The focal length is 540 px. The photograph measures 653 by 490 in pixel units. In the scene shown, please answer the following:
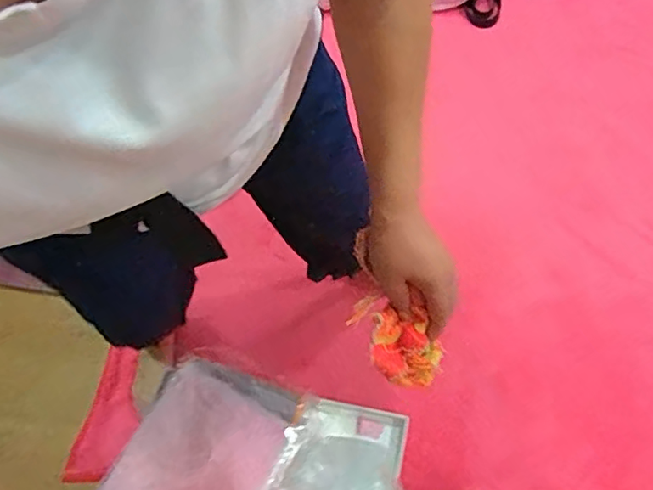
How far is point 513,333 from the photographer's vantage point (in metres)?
1.24

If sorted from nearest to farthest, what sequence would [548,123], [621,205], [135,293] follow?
[135,293], [621,205], [548,123]

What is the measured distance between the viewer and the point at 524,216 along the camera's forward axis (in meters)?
1.33

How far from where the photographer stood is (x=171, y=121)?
10.47 inches

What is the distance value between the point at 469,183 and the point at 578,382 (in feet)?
1.79

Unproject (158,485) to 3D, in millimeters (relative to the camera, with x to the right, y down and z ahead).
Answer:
(-215, 316, 794)

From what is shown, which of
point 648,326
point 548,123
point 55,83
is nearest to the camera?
point 55,83

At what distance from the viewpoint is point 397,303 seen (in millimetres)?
536

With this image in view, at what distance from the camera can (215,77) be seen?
0.851ft

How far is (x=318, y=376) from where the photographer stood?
1242mm

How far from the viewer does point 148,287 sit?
103.2 centimetres

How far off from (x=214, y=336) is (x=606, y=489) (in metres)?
0.86

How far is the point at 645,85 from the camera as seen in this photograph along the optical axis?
1540 millimetres

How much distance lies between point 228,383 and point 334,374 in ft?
1.48

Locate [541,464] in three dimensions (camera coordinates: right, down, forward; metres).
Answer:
(0.445, 0.450, 1.101)

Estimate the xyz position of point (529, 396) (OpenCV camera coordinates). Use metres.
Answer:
(0.449, 0.332, 1.169)

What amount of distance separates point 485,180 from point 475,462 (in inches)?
26.57

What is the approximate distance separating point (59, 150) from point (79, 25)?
0.06 m

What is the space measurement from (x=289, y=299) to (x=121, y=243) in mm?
414

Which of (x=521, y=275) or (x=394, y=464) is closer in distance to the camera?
(x=394, y=464)

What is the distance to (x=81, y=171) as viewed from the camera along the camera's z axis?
26.9 centimetres

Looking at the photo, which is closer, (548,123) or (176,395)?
(176,395)

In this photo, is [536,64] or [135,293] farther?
[536,64]
